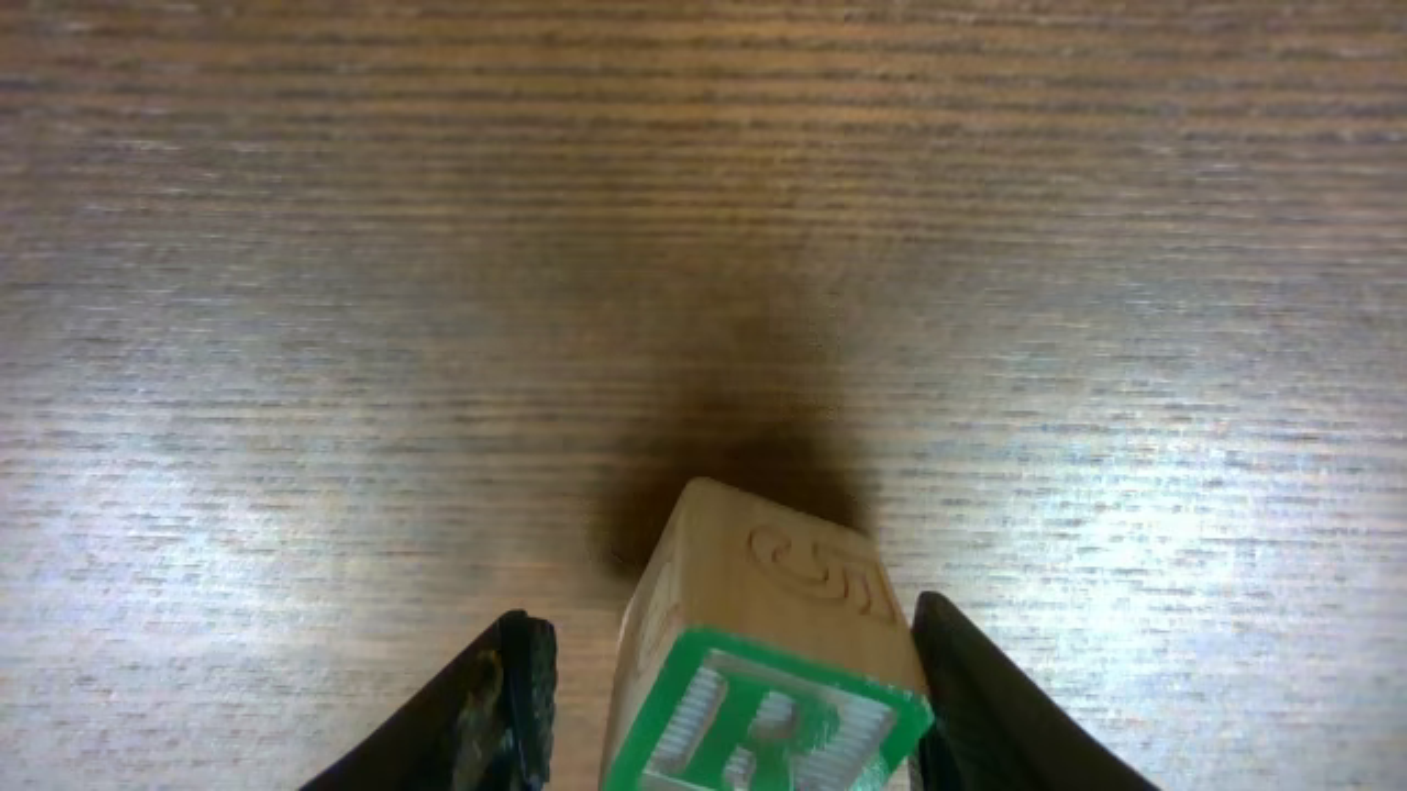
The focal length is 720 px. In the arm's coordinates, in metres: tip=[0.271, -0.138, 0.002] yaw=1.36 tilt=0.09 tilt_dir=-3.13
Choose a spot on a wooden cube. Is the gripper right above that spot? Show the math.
Wooden cube: pixel (770, 699)
Where the gripper would land: (697, 648)
Error right in the picture ≈ 0.009 m
Error up in the picture ≈ 0.008 m (measured parallel to the ground, though from here the point appears below the landing spot)
Picture right, in the arm's axes = (cos(yaw), sin(yaw)) = (cos(1.36), sin(1.36)) = (0.209, 0.978)
Picture up, in the arm's axes = (-sin(yaw), cos(yaw)) = (-0.978, 0.209)
Move = error right × picture right + error up × picture up = 0.009 × (0.209, 0.978) + 0.008 × (-0.978, 0.209) = (-0.006, 0.010) m
Goal = tip + move = (0.271, -0.138) + (-0.006, 0.010) = (0.265, -0.128) m
Length of the move = √((-0.006)² + 0.010²) = 0.012 m
Lined up (within 0.02 m)? 0.012 < 0.02, so yes
